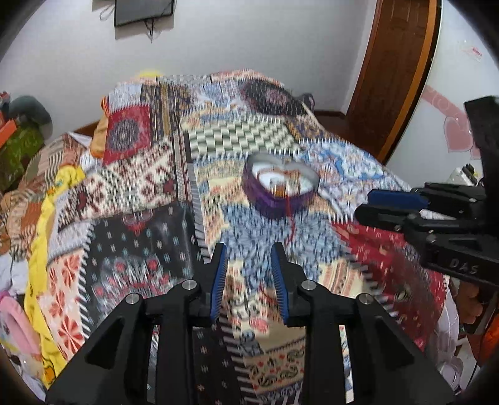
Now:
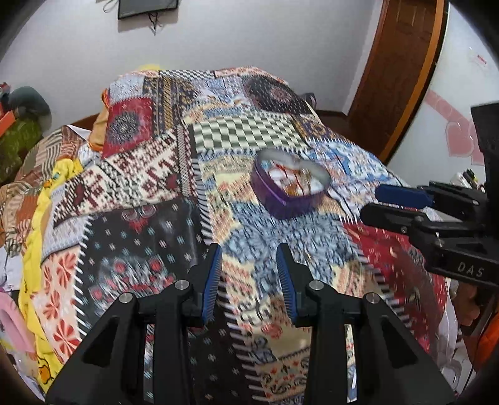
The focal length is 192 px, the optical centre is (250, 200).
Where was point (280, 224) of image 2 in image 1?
[269, 224]
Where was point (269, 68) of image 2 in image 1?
[266, 70]
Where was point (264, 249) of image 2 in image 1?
[253, 247]
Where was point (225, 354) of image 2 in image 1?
[216, 346]
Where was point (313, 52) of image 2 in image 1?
[310, 53]
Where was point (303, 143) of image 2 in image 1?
[296, 145]
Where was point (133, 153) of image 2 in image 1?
[132, 160]
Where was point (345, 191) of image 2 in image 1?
[337, 190]
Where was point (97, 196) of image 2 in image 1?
[98, 202]
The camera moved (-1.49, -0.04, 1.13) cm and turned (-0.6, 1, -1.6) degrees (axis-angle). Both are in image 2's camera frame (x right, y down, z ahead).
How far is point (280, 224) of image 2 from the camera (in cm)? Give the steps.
In image 1: (269, 224)
Lens distortion: small
With the camera's turn undone = (269, 224) rotated by (0.6, -1, 1.6) degrees = (265, 222)
Disparity in x = 265 - 280 = -15 px
Pixels from centre = 265 - 250 = 15 px
Depth = (focal length * move right - pixels from centre * move ahead) / disparity = (192 * (-1.49) - 15 * 1.13) / (-15) = (-286.08 - 16.95) / (-15) = -303.03 / (-15) = 20.2 cm
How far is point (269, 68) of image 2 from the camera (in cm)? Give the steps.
In image 1: (266, 70)
Lens distortion: too large to triangulate
Estimated depth: about 133.9 cm
